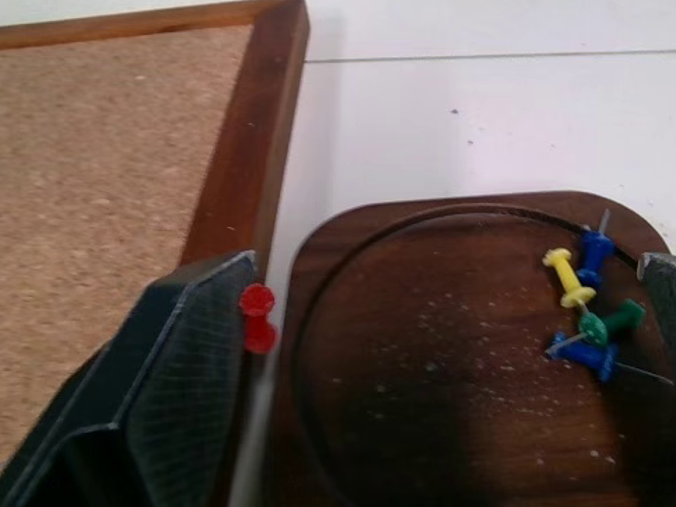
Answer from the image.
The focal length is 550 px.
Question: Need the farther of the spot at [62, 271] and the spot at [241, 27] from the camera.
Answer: the spot at [241, 27]

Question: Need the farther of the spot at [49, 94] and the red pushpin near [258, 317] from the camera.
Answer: the spot at [49, 94]

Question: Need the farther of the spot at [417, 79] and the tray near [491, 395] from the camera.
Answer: the spot at [417, 79]

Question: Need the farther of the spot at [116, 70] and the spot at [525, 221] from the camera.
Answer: the spot at [116, 70]

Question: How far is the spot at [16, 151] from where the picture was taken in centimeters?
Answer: ~19.2 centimeters

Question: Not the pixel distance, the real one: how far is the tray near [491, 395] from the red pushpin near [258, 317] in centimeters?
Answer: ~5.4 centimeters

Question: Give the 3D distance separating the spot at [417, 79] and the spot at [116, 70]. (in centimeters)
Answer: ~11.8 centimeters

